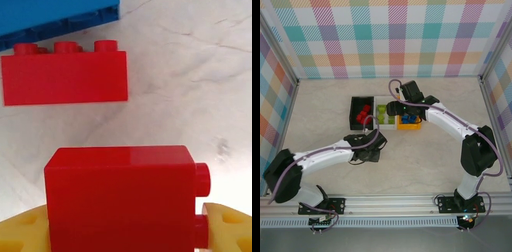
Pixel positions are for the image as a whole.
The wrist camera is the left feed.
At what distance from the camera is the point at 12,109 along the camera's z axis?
14.6 centimetres

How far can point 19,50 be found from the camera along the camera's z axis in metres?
0.114

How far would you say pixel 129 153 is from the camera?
0.088 meters

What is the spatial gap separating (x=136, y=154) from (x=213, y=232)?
29 millimetres

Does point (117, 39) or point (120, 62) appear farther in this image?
point (117, 39)

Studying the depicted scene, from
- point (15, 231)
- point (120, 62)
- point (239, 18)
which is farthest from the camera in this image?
point (239, 18)

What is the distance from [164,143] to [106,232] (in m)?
0.076

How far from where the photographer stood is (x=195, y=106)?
0.482 feet

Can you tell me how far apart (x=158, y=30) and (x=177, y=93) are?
3.1 centimetres

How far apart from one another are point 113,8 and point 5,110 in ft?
0.237

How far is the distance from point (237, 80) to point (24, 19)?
10.0 centimetres

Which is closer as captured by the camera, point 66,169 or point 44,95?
point 66,169

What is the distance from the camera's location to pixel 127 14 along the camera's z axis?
0.140 meters

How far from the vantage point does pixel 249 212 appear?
0.510 ft

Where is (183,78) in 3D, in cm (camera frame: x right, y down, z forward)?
(2.8, -2.3, 14.5)

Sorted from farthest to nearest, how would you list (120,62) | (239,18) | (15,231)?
(239,18) → (120,62) → (15,231)

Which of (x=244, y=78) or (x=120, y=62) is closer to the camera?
(x=120, y=62)

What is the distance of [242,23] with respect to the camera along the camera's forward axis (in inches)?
5.56

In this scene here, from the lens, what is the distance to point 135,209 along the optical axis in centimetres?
7.9

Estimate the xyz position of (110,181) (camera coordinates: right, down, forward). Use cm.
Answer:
(-0.4, 1.4, 7.7)

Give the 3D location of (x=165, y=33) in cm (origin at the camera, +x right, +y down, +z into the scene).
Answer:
(1.9, -4.4, 14.1)

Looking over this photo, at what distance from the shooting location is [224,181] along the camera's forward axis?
15.3cm
